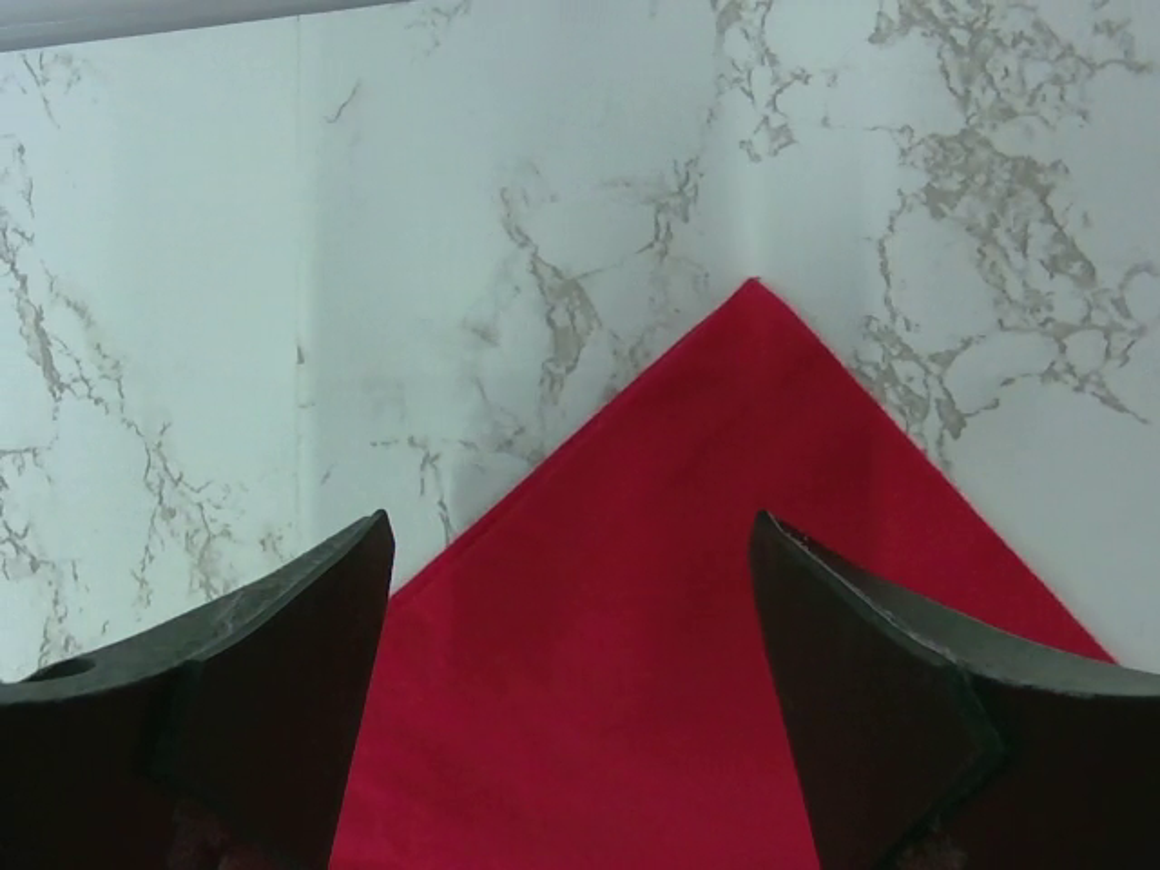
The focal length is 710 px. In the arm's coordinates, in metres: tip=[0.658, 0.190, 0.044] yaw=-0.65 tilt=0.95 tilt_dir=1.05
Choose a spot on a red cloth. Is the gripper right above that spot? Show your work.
Red cloth: at (573, 702)
Going straight down, the gripper lands at: (583, 530)
Offset right in the picture ≈ -0.003 m
Offset up in the picture ≈ -0.040 m
Picture right, in the arm's axes = (cos(yaw), sin(yaw)) = (cos(-0.65), sin(-0.65)) = (0.796, -0.605)
Picture up, in the arm's axes = (-sin(yaw), cos(yaw)) = (0.605, 0.796)
Move = offset right × picture right + offset up × picture up = -0.003 × (0.796, -0.605) + (-0.040) × (0.605, 0.796) = (-0.027, -0.030) m
Goal = tip + move = (0.658, 0.190) + (-0.027, -0.030) = (0.631, 0.160) m
Length of the move = √((-0.027)² + (-0.030)²) = 0.040 m
Lined up (within 0.02 m)? 0.040 ≥ 0.02, so no
